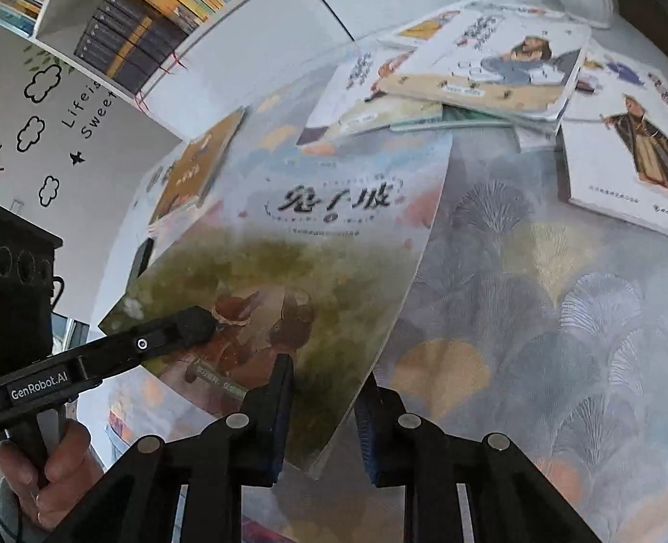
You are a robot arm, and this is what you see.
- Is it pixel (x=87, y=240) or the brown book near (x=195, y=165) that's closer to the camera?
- The brown book near (x=195, y=165).
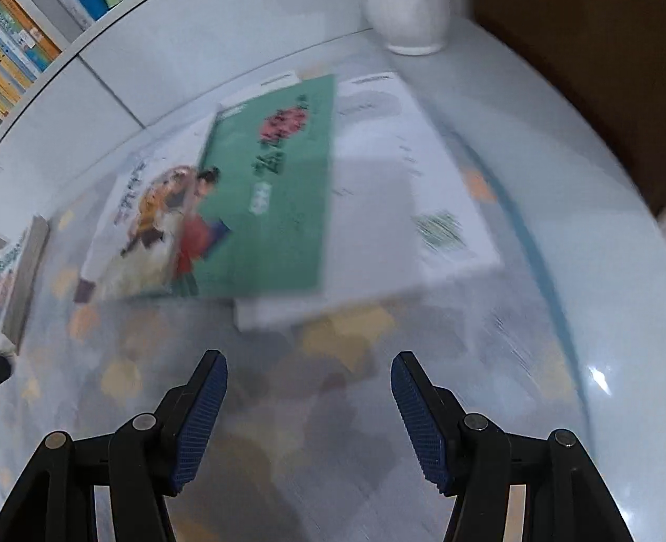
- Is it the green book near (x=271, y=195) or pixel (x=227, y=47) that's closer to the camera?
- The green book near (x=271, y=195).
